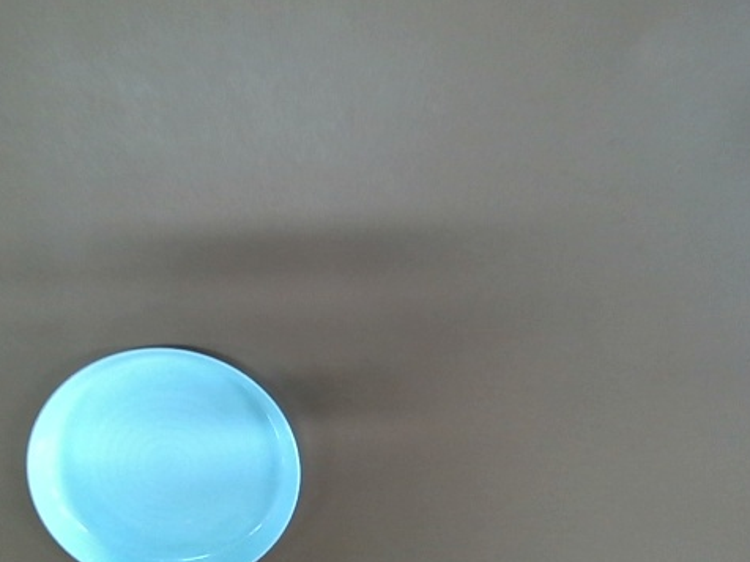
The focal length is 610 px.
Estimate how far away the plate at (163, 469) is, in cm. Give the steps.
Real span ≈ 18.8 cm
Edges: (27, 469), (300, 469)
Span in pixels = 300 − 27 = 273 px
Depth = focal length × real span / span in pixels = 610 × 18.8 / 273 = 42.0 cm
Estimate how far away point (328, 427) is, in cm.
43.2
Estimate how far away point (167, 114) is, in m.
0.363
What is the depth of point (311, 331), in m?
0.410
